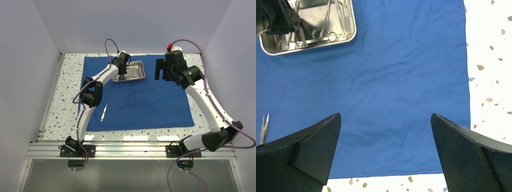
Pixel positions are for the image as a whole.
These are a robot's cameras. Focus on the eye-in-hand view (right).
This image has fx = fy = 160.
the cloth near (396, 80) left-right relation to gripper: Right
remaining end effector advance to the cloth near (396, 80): 0.221 meters
